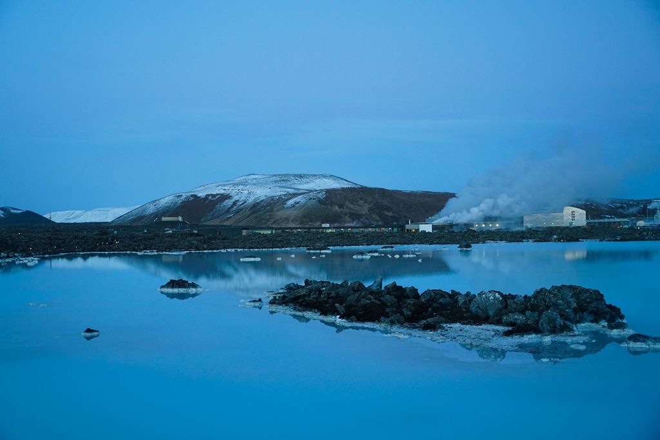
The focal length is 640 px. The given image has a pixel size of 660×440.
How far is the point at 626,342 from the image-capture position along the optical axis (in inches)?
384

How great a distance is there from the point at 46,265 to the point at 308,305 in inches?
769

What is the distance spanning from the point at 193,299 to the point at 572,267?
1408 cm

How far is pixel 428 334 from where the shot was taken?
34.5ft

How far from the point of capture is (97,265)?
28891 mm

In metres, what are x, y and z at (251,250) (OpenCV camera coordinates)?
(-4.95, 1.96, 40.69)

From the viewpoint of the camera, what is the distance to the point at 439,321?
11.1m

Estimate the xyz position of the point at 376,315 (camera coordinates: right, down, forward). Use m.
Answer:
(0.87, 1.78, 11.98)

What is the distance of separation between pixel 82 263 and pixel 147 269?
20.9 ft

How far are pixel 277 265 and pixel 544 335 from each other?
1770 centimetres

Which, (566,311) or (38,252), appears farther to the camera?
(38,252)

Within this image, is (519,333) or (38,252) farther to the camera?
(38,252)

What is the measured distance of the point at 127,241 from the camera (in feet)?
158

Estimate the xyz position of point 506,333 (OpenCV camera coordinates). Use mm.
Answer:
(2786, 1786, 10125)

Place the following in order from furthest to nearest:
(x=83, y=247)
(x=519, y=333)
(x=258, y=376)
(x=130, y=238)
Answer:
(x=130, y=238)
(x=83, y=247)
(x=519, y=333)
(x=258, y=376)

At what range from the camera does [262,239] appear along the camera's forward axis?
51.8m

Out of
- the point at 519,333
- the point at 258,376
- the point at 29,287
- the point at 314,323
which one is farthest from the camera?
the point at 29,287

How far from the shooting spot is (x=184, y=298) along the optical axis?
16344 millimetres

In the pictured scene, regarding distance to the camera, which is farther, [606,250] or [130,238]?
[130,238]

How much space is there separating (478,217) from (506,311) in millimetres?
55825

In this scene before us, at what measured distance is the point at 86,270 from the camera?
26.2 m

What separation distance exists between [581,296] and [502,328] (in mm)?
2065

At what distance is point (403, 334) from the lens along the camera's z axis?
10609 mm
